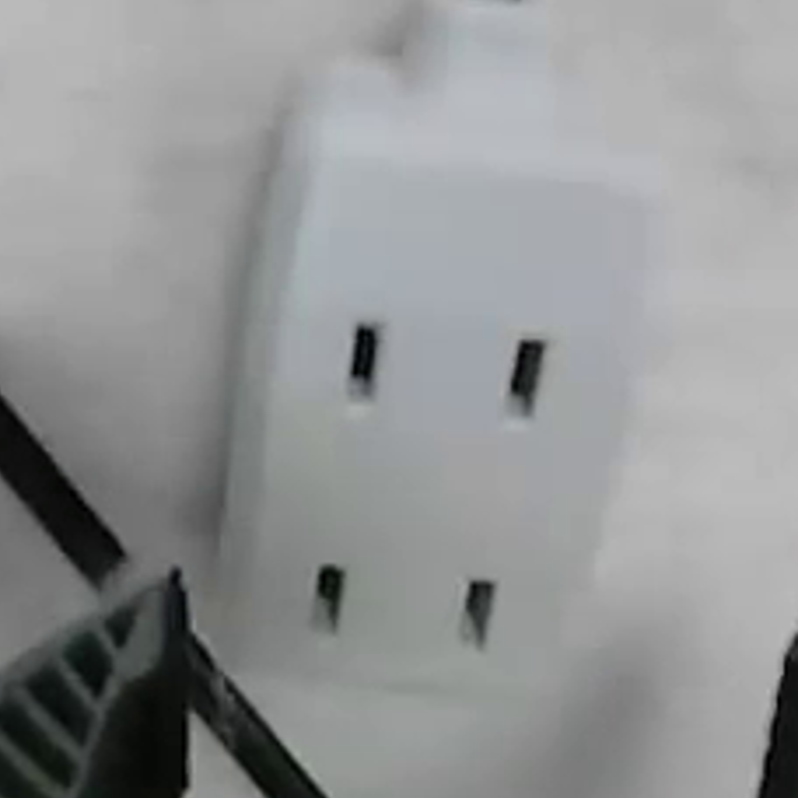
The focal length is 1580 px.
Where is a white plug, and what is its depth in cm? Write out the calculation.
Location: (446, 285)
Opposite edges: (245, 315), (631, 360)
Apparent size = √((631 - 245)² + (360 - 315)²) = 389 px
Physical size ≈ 3.3 cm
Depth = focal length × physical size / apparent size = 1580 × 3.3 / 389 = 13.4 cm
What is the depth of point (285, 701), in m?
0.159
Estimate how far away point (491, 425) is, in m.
0.135
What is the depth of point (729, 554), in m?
0.150
